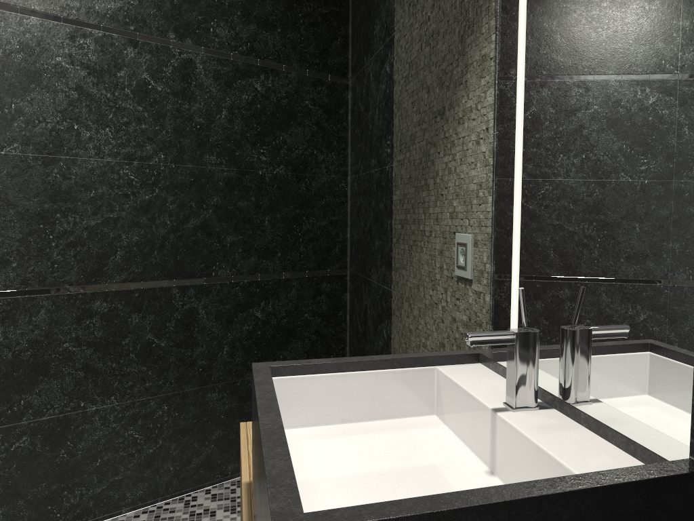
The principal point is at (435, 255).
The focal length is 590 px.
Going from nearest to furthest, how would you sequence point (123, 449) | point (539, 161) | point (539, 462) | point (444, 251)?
point (539, 462), point (539, 161), point (444, 251), point (123, 449)

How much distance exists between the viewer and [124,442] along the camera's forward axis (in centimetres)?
273

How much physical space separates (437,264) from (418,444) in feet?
2.60

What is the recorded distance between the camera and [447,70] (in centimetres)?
191

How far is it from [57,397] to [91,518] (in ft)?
1.93

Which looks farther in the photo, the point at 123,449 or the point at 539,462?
the point at 123,449

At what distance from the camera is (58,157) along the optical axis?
2.47 m

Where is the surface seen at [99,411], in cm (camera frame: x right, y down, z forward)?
(-150, 69, 264)

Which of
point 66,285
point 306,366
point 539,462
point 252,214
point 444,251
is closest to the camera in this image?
point 539,462

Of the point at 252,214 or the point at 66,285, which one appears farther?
the point at 252,214

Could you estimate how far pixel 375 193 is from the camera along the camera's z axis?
114 inches

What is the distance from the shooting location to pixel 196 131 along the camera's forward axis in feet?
9.44

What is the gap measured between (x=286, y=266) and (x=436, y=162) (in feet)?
5.09

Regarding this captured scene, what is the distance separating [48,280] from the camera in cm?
247

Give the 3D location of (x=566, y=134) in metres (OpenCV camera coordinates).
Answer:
(0.25, -0.24, 1.15)

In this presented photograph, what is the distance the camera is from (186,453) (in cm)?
294

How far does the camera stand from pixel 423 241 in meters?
2.15

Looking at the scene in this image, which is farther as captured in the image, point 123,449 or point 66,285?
point 123,449

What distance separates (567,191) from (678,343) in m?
0.39

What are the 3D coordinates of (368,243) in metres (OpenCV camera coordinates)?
(-0.35, -0.06, 3.06)

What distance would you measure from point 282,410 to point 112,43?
206 cm

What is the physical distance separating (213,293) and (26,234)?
2.76ft

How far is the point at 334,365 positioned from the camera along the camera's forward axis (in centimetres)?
143
